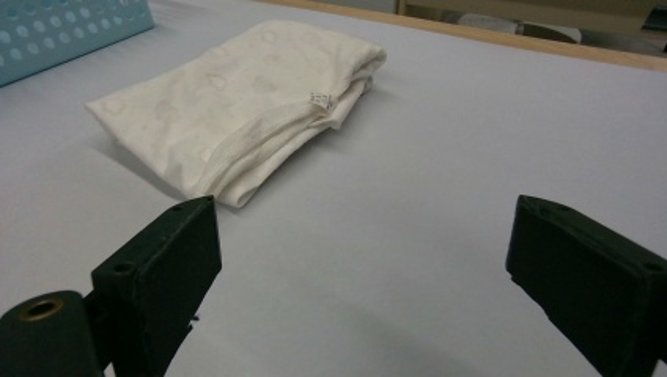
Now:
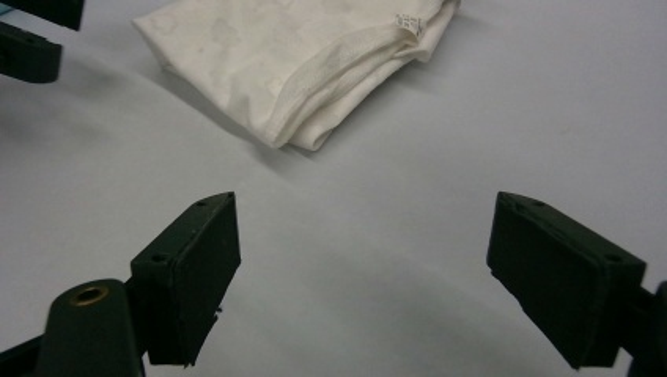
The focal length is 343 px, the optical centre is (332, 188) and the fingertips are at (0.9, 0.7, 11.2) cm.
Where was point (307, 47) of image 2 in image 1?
[236, 121]
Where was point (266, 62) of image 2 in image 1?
[201, 134]
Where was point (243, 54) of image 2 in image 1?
[181, 128]
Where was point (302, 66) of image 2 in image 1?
[228, 137]
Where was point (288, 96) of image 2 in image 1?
[214, 163]
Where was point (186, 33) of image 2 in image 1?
[132, 113]
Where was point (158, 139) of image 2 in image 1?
[102, 204]
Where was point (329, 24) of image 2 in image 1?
[256, 102]
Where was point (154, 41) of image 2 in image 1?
[104, 121]
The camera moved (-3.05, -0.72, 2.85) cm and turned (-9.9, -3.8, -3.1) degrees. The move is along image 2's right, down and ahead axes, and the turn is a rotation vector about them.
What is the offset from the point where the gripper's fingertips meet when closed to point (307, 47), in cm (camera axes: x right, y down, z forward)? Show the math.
Same point in image 1: (236, 121)
Lens distortion: small
Corrected for the turn = (236, 121) rotated by (9.9, 3.8, 3.1) degrees = (261, 54)
Parallax in x = 261 - 307 = -46 px
Pixels from centre = 261 - 332 = -71 px
Depth = (focal length · move right - pixels from centre · move ahead) / parallax = (343 · (-3.05) - (-71) · 2.85) / (-46) = (-1046.15 - (-202.35)) / (-46) = -843.8 / (-46) = 18.3 cm
Right of the camera = (x - centre x) · depth / focal length = (307 - 332) · 18.3 / 343 = -1.3 cm
Down from the camera = (y - centre y) · depth / focal length = (47 - 188) · 18.3 / 343 = -7.5 cm
From the fingertips = (right, down, depth) - fingertips = (-1.3, -7.5, 18.3) - (0.9, 0.7, 11.2) = (-2.2, -8.2, 7.1) cm
If I closed now, would that point be between the fingertips? no
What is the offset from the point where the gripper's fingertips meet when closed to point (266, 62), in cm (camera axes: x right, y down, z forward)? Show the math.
Same point in image 1: (201, 134)
Lens distortion: small
Corrected for the turn = (201, 134) rotated by (9.9, 3.8, 3.1) degrees = (226, 66)
Parallax in x = 226 - 266 = -40 px
Pixels from centre = 226 - 332 = -106 px
Depth = (focal length · move right - pixels from centre · move ahead) / parallax = (343 · (-3.05) - (-106) · 2.85) / (-40) = (-1046.15 - (-302.1)) / (-40) = -744.05 / (-40) = 18.6 cm
Right of the camera = (x - centre x) · depth / focal length = (266 - 332) · 18.6 / 343 = -3.6 cm
Down from the camera = (y - centre y) · depth / focal length = (62 - 188) · 18.6 / 343 = -6.8 cm
From the fingertips = (right, down, depth) - fingertips = (-3.6, -6.8, 18.6) - (0.9, 0.7, 11.2) = (-4.5, -7.5, 7.4) cm
If I closed now, would that point be between the fingertips? no
